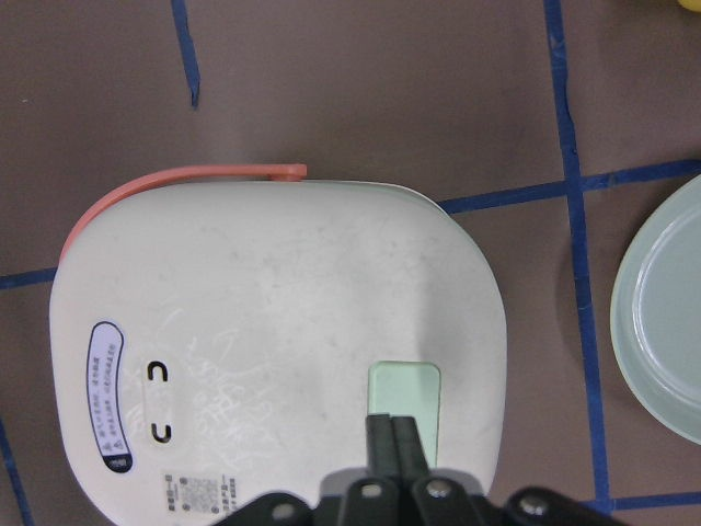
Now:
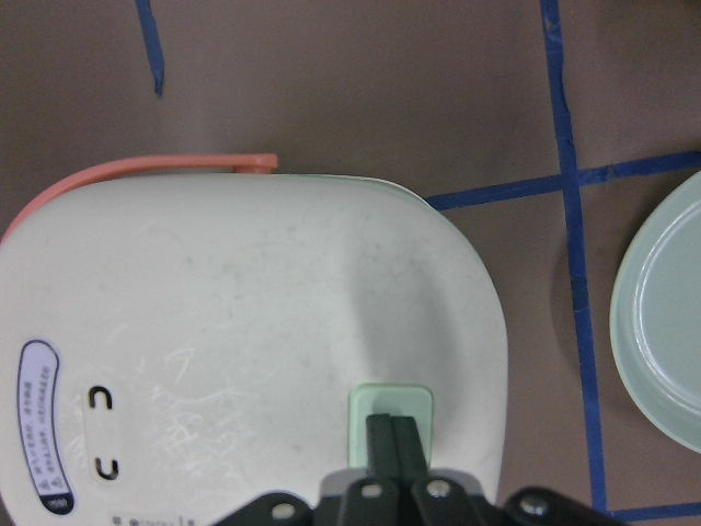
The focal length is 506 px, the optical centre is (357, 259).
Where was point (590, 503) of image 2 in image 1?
[593, 492]
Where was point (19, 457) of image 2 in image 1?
[86, 422]
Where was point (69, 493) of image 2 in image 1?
[128, 454]
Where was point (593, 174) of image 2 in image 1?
[595, 181]
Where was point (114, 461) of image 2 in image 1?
[167, 426]
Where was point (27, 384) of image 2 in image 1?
[96, 359]
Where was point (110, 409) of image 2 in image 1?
[165, 381]
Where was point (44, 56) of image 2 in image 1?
[91, 72]
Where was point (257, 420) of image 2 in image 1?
[291, 391]
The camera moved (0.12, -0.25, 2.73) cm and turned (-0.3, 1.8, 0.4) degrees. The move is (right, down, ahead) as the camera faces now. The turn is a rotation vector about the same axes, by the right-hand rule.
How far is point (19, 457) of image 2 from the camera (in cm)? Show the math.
Match in image 1: (86, 422)
Lens distortion: small
With the camera's turn undone = (86, 422) rotated by (0.3, -1.8, -0.4) degrees = (67, 424)
Disparity in x = 67 - 19 = 48 px
Pixels from centre = 67 - 357 = -290 px
Depth = (focal length · move right - pixels from centre · move ahead) / disparity = (506 · 0.12 - (-290) · 2.73) / 48 = (60.72 - (-791.7)) / 48 = 852.42 / 48 = 17.8 cm
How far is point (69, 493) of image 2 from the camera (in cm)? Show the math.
Match in image 1: (128, 454)
Lens distortion: small
With the camera's turn undone = (128, 454) rotated by (0.3, -1.8, -0.4) degrees = (110, 456)
Disparity in x = 110 - 69 = 41 px
Pixels from centre = 110 - 357 = -247 px
Depth = (focal length · move right - pixels from centre · move ahead) / disparity = (506 · 0.12 - (-247) · 2.73) / 41 = (60.72 - (-674.31)) / 41 = 735.03 / 41 = 17.9 cm
